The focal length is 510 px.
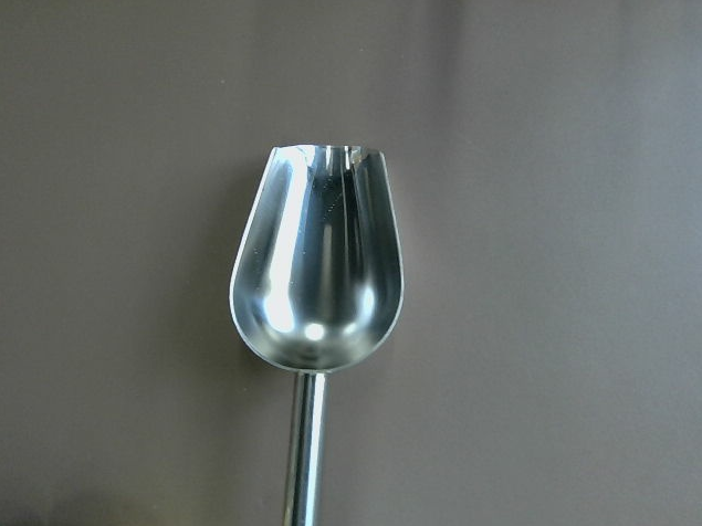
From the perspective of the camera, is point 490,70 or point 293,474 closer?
point 293,474

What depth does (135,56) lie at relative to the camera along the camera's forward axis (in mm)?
347

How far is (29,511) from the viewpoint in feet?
1.049

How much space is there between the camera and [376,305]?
28.2 cm

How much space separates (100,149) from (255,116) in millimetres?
107

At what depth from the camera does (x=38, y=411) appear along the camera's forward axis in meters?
0.326

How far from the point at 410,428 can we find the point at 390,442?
0.015 m

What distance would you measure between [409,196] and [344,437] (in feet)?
0.508

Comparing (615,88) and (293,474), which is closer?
(293,474)

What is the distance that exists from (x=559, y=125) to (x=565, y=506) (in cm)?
23.2

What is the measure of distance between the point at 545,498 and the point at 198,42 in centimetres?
36.4

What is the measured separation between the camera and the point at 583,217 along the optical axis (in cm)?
31.6

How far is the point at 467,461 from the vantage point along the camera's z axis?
30.6cm

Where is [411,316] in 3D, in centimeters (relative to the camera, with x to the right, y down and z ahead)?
(3.8, 3.3, 31.7)

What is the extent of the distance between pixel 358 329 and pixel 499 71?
19.1cm

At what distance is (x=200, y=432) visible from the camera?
318mm

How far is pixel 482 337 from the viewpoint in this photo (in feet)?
1.026

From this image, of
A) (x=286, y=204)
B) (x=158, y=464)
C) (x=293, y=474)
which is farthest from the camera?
(x=158, y=464)

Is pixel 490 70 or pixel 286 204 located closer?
pixel 286 204

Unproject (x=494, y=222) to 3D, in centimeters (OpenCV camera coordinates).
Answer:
(9.0, -2.5, 31.9)

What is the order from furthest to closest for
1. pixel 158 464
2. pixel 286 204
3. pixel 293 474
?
pixel 158 464
pixel 286 204
pixel 293 474

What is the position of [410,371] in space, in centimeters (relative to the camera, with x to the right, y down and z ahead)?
(3.7, 6.7, 31.4)

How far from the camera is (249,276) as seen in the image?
280 millimetres
